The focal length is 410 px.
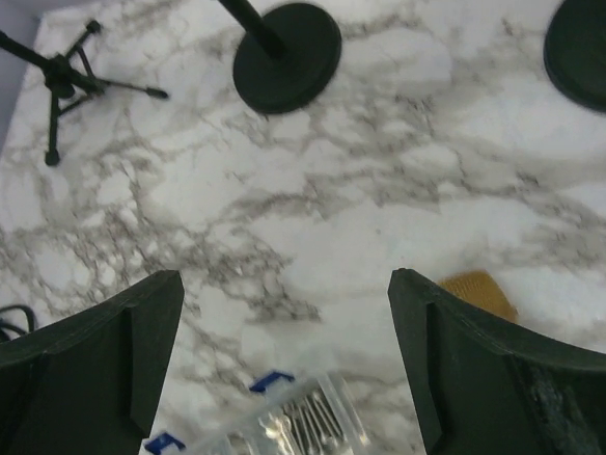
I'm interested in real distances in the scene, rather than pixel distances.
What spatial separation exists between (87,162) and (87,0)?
25.2 cm

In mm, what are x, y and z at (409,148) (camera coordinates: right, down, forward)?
(82, -61, 315)

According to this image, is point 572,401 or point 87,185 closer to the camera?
point 572,401

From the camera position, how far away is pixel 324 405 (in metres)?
0.30

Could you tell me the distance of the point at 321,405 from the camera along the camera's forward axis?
0.987 feet

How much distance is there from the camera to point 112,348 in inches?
3.69

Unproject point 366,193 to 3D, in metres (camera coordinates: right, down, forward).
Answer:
(0.051, -0.027, 0.324)

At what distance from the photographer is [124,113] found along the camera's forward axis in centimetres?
47.9

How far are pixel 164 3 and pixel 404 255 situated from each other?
419 millimetres

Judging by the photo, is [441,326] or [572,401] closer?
[572,401]

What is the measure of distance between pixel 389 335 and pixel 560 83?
20.8 cm

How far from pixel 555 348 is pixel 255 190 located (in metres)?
0.32

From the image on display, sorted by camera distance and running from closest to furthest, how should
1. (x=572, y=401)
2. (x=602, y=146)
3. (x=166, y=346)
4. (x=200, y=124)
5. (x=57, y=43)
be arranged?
(x=572, y=401), (x=166, y=346), (x=602, y=146), (x=200, y=124), (x=57, y=43)

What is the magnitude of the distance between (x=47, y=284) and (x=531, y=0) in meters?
0.56

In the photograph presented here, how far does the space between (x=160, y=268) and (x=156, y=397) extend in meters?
0.30

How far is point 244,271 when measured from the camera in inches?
14.26

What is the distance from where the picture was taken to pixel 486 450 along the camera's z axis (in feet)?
0.25

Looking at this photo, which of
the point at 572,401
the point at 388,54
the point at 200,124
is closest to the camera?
the point at 572,401

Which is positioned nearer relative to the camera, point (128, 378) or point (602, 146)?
point (128, 378)

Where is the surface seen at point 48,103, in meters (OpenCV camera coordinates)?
(-0.353, -0.172, 0.557)

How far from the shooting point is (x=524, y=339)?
8.2cm

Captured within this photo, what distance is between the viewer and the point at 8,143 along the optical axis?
0.59 meters

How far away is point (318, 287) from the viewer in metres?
0.33
